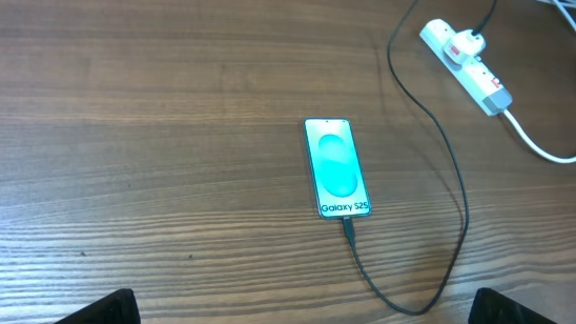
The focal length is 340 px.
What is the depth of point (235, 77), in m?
0.48
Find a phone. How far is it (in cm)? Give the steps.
Pixel: (342, 196)
Opposite edges: (312, 171), (358, 163)
Apparent size = sqrt((358 - 312)^2 + (171 - 163)^2) = 47 px
Physical size ≈ 6.6 cm
Distance from the camera = focal length * physical size / apparent size = 340 * 6.6 / 47 = 47.7 cm
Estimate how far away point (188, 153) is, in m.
0.41
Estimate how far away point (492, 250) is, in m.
0.48
